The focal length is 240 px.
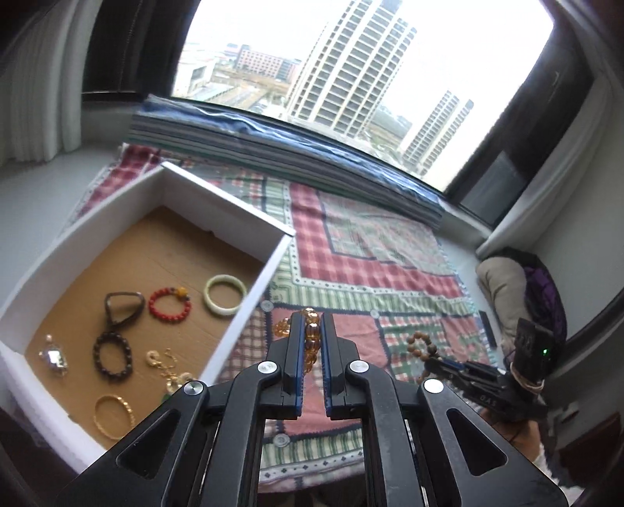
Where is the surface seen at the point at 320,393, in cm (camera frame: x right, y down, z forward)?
(1.7, 22.4, 35.6)

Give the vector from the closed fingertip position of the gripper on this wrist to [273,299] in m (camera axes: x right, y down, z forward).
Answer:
(-0.067, 0.041, 0.312)

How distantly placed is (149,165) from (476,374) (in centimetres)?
82.6

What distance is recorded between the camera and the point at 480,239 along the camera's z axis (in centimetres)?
112.2

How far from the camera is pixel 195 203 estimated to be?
0.434 m

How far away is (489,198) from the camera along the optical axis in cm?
118.3

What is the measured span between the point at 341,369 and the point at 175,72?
35.39 inches

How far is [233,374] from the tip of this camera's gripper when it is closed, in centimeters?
25.6

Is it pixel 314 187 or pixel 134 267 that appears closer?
pixel 134 267

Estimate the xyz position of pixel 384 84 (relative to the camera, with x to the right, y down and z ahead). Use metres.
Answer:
(0.265, -0.620, 0.665)

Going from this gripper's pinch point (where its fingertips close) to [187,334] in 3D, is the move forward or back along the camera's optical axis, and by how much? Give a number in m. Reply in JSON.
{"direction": "forward", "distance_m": 0.196}

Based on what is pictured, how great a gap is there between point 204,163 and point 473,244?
4.429 ft

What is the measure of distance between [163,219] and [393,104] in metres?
0.843

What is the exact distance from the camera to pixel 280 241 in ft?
1.327

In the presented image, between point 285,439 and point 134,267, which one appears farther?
point 134,267

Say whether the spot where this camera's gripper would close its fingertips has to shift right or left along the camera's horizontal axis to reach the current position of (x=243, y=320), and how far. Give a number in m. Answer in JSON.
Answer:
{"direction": "left", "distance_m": 0.082}

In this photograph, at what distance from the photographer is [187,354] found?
1.009 feet

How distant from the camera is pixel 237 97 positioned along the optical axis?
25.59 inches

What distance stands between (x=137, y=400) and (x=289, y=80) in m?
0.900

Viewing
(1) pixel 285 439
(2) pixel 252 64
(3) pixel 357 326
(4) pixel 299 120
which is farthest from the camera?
(4) pixel 299 120

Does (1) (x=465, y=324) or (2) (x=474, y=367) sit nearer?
(2) (x=474, y=367)

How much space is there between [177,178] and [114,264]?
206 millimetres

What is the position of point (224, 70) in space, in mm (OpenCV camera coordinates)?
(-277, -610, 566)

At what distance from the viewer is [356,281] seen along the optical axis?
56.9cm

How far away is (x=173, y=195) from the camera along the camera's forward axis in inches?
17.15

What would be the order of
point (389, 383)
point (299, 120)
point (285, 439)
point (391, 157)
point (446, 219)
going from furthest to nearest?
1. point (446, 219)
2. point (391, 157)
3. point (299, 120)
4. point (285, 439)
5. point (389, 383)

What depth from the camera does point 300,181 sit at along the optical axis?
2.400ft
